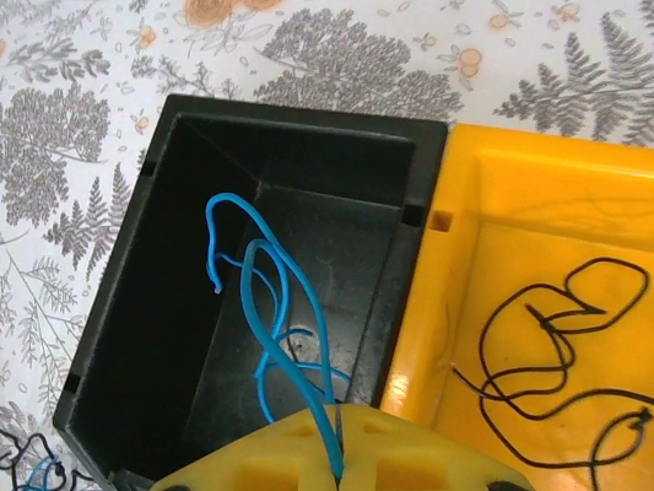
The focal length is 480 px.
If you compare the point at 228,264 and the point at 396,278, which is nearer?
the point at 396,278

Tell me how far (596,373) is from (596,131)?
11.0 cm

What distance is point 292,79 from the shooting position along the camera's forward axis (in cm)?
28.2

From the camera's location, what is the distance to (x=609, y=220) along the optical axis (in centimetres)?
17.6

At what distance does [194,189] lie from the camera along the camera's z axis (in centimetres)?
21.6

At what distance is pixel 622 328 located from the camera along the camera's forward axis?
195 millimetres

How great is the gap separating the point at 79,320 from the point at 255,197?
135mm

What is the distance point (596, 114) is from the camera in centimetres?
22.2

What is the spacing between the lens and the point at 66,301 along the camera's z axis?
11.65 inches

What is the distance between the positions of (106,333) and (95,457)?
5.3 cm

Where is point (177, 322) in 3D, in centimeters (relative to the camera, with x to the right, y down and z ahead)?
(-7.0, 3.6, 22.6)

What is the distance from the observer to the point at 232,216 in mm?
247

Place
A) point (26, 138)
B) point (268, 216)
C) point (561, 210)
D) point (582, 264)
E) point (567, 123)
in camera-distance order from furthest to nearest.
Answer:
1. point (26, 138)
2. point (268, 216)
3. point (567, 123)
4. point (582, 264)
5. point (561, 210)

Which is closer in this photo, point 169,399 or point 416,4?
point 169,399

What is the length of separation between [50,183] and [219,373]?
0.616 feet

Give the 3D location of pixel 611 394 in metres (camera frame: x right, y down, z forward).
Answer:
(0.115, 0.060, 0.191)

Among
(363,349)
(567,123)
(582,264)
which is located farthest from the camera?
(567,123)

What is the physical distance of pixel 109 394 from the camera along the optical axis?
196 millimetres

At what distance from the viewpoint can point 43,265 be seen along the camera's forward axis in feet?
1.014

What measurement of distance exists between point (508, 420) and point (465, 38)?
0.191 metres

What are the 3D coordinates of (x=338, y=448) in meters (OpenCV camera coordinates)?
(0.002, 0.030, 0.071)

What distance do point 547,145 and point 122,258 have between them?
0.528 ft

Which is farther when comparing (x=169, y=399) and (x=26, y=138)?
(x=26, y=138)
